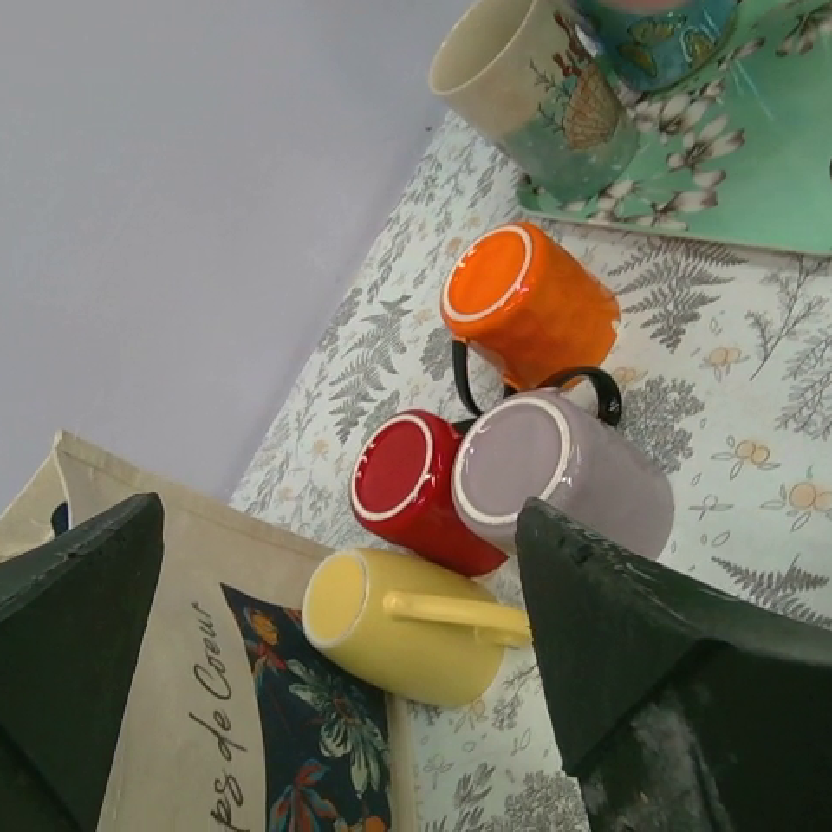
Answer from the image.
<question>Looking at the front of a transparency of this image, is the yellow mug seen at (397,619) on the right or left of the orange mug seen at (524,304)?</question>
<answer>left</answer>
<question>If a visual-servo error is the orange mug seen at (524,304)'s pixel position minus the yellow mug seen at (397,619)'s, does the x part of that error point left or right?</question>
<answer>right</answer>
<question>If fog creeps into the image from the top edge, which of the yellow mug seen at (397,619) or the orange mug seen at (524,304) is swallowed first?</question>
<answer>the orange mug</answer>
